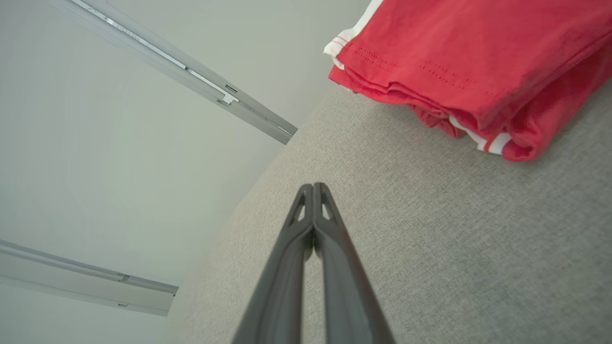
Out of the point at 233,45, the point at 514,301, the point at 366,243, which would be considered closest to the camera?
the point at 514,301

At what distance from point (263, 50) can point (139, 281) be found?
99.9 cm

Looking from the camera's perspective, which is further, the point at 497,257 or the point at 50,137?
the point at 50,137

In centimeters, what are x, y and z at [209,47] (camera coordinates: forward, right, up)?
(55.2, -22.8, 29.4)

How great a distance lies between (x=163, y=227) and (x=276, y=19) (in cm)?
74.5

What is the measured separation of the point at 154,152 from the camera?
0.666 m

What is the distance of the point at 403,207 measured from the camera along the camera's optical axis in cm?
18.0

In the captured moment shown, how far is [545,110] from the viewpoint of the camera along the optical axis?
4.44 inches

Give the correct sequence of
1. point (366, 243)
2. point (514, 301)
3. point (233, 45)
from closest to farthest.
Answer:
point (514, 301), point (366, 243), point (233, 45)

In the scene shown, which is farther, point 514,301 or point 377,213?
point 377,213

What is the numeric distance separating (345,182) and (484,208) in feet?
0.410

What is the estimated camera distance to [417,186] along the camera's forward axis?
178mm

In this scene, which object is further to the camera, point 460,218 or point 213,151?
point 213,151

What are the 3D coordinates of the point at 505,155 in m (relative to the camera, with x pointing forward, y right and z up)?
(0.129, 0.113, 0.008)

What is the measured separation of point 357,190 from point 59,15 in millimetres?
723

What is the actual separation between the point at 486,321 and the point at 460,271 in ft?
0.086

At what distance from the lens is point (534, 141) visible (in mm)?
112

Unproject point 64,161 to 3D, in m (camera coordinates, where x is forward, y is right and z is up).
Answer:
(0.631, -0.677, 0.027)

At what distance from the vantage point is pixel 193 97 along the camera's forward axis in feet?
1.994

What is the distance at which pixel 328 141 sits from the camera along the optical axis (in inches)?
12.18

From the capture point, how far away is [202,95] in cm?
60.3

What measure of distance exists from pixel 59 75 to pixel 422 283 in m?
0.816

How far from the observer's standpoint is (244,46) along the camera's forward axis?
56.1 cm
